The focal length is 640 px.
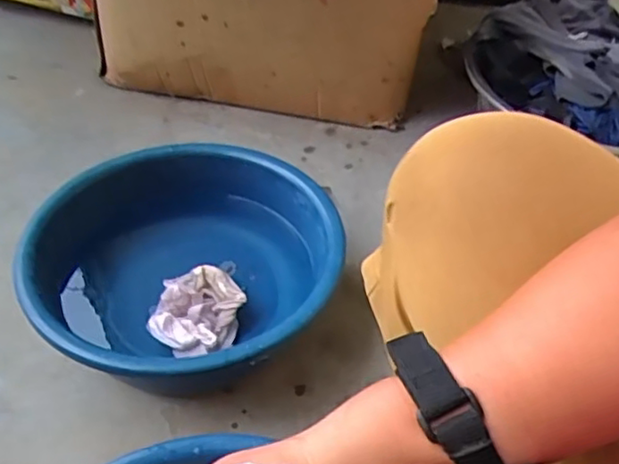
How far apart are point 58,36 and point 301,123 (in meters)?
0.606

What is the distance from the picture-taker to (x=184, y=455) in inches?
21.90

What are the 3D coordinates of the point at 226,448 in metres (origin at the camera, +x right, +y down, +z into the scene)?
(-0.073, 0.189, 0.561)

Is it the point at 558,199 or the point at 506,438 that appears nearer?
the point at 506,438

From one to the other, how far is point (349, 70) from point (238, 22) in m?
0.204

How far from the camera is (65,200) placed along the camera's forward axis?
2.665 ft

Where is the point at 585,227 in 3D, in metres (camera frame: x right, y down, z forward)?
(0.146, -0.002, 0.341)

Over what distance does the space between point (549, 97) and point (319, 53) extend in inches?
15.10

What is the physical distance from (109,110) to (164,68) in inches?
5.51

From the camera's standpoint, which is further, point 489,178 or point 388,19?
point 388,19

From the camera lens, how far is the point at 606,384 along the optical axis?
27.6 centimetres

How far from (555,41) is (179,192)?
735 mm

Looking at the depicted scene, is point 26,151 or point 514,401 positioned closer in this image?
point 514,401

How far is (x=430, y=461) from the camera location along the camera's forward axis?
0.279 m

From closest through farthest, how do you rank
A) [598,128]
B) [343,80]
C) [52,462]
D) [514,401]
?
[514,401] → [52,462] → [598,128] → [343,80]

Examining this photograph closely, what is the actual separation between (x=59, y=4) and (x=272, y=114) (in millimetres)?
583

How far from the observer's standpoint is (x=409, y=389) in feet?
0.948

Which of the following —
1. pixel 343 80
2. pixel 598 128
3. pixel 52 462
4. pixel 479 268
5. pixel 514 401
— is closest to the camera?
pixel 514 401

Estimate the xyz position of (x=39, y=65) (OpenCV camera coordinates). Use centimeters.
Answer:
(-56.0, -34.6, 133.1)

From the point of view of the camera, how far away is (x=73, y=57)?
1.335m

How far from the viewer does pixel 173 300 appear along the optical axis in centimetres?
77.7

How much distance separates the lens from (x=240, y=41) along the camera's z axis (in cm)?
109.6

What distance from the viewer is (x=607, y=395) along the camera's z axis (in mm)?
277
